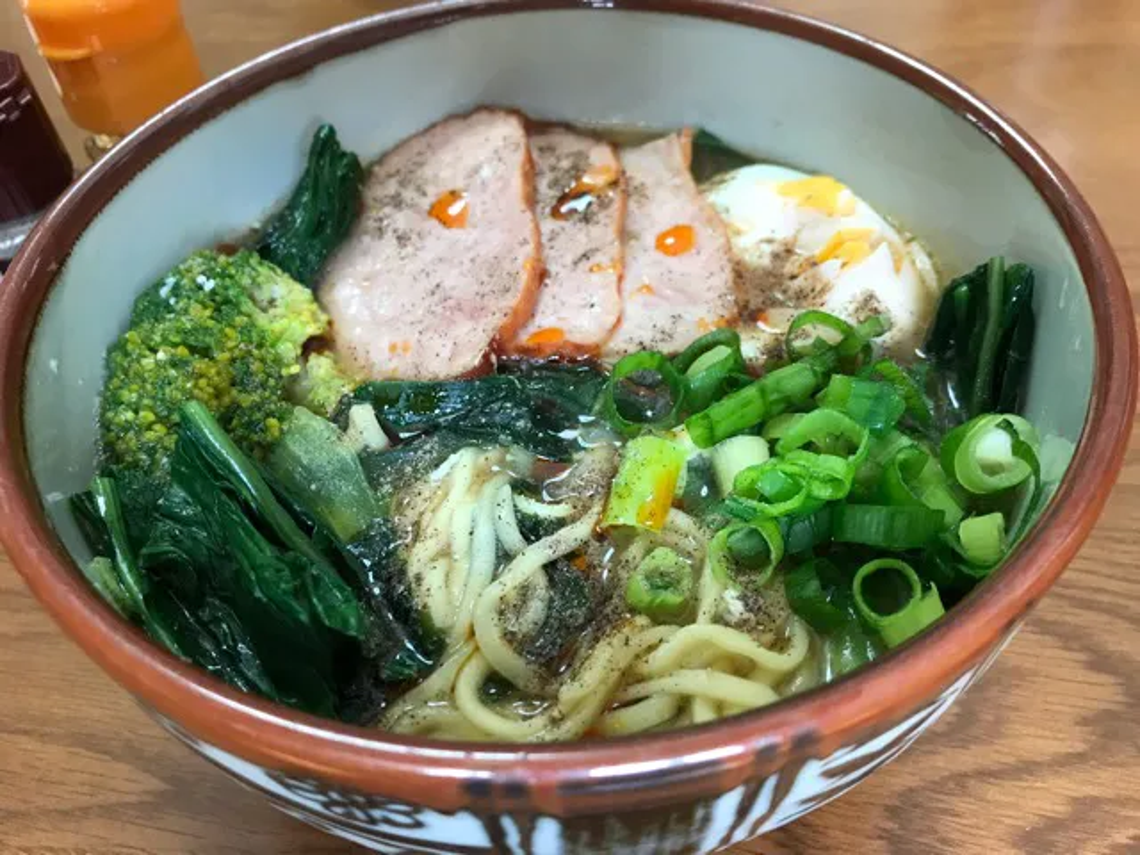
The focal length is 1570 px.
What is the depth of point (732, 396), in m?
0.25
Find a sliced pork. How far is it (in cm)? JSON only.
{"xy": [440, 252], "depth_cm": 28.9}
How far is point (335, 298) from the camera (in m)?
0.28
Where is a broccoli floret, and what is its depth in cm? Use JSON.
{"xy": [205, 357], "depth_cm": 25.8}
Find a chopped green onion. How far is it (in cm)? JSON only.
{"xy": [754, 403], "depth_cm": 24.7}
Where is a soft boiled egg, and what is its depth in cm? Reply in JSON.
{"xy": [818, 257], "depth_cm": 28.1}
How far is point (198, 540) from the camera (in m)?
0.23
